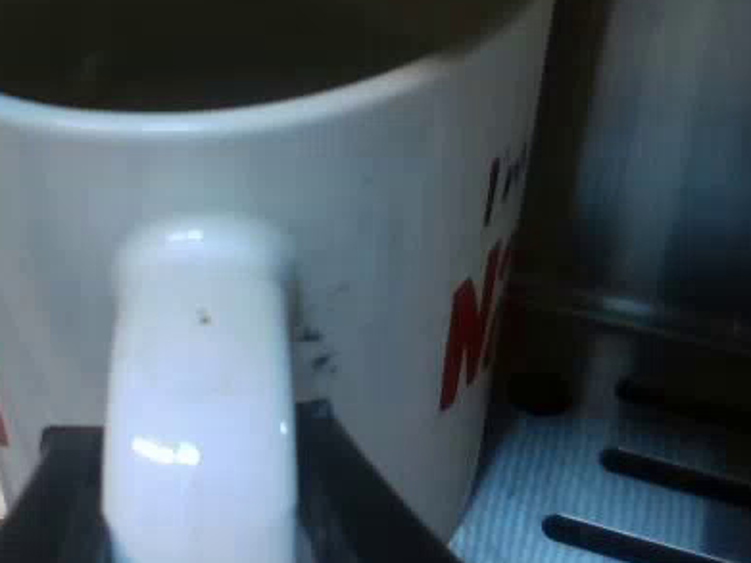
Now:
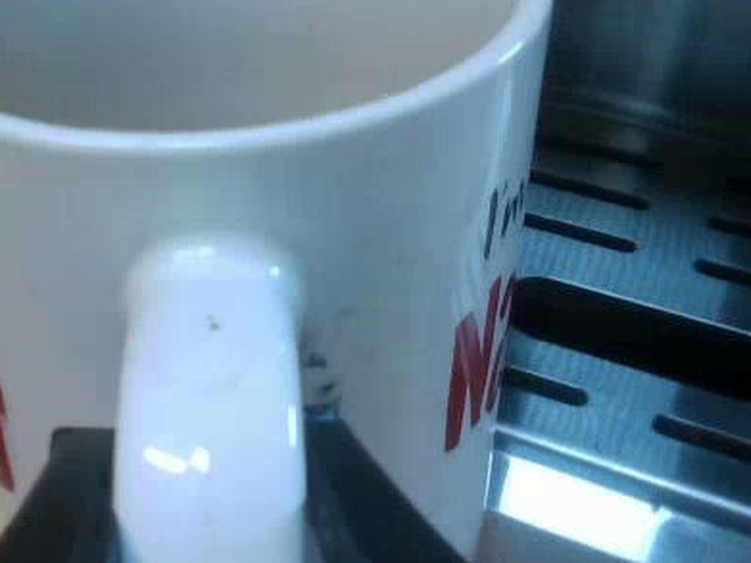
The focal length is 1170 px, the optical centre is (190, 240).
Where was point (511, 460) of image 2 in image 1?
out of view
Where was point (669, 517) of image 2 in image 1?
out of view
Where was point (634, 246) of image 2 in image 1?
out of view
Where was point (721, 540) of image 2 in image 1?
out of view
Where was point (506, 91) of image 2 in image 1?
moved
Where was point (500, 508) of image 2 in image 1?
out of view
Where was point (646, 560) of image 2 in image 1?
out of view
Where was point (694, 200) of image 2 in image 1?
out of view
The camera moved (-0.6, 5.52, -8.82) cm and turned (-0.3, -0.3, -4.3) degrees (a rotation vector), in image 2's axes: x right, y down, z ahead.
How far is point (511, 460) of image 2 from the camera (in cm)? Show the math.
Match in image 1: out of view, so can't triangulate
Depth ≈ 22.0 cm
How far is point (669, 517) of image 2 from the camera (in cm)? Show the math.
Match in image 1: out of view, so can't triangulate
Depth ≈ 21.0 cm
